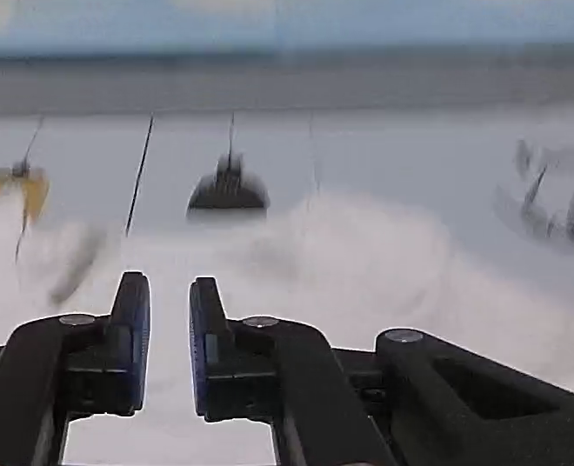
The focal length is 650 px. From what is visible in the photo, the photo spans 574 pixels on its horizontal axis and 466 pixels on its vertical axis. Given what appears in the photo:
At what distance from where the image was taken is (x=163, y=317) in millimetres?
387

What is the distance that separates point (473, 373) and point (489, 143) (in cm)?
46.3

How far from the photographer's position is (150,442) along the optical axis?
314 mm

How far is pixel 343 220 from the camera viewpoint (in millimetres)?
454

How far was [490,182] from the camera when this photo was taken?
0.48 m

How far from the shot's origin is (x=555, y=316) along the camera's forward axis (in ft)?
1.28

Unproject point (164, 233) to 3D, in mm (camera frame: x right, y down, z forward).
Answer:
(-83, 1, 441)

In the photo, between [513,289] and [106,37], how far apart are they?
44.9cm

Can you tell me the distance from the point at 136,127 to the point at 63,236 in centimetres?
13.5

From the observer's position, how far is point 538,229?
0.45 metres

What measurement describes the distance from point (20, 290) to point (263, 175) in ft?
0.65

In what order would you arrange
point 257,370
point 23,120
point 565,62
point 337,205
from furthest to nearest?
point 565,62 > point 23,120 > point 337,205 > point 257,370

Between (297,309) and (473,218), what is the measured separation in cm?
15.1

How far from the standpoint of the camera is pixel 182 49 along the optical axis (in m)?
0.60

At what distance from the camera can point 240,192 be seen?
0.47 m

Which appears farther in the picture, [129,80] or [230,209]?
[129,80]

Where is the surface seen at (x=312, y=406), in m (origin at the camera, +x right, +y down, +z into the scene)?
(0.004, 0.021, 0.078)

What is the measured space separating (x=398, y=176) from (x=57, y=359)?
1.392ft

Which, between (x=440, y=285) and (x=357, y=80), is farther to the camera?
(x=357, y=80)

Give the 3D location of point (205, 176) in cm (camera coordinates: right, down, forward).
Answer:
(-6.1, -4.2, 48.4)

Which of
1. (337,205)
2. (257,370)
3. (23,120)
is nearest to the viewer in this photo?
(257,370)

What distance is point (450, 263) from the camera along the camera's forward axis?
16.70 inches

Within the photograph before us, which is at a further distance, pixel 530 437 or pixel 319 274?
pixel 319 274
